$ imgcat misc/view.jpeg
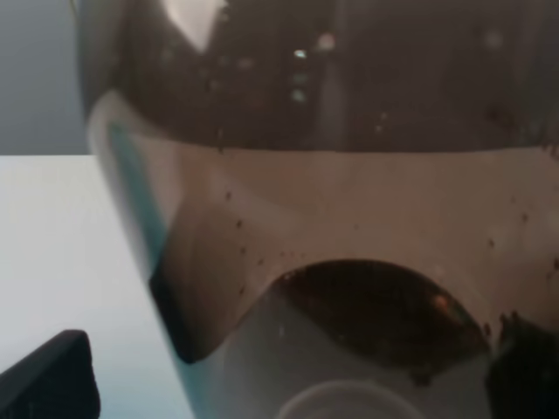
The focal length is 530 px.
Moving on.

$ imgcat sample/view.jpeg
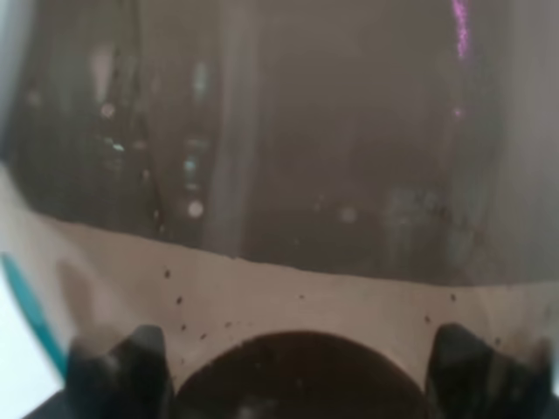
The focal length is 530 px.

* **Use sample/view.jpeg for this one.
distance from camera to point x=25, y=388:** 0.27 m.
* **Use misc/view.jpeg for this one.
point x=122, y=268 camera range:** 0.27 m.
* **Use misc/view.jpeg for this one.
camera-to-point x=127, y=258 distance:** 0.27 m.
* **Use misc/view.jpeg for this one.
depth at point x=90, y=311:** 0.25 m.
